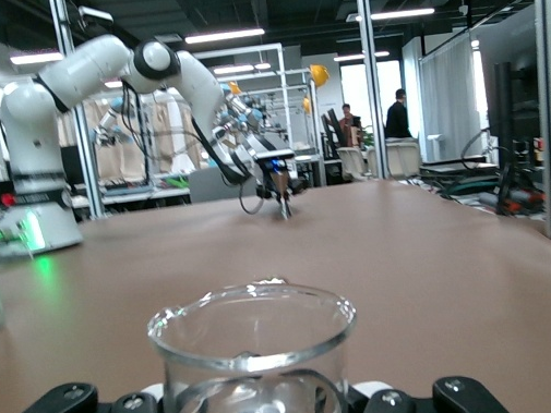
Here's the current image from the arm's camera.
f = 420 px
[INFO] camera-to-point at (15, 210) distance: 103 centimeters
[INFO] the tumbler at (251, 377) depth: 9 centimeters
[INFO] distance camera to the point at (410, 241): 70 centimeters
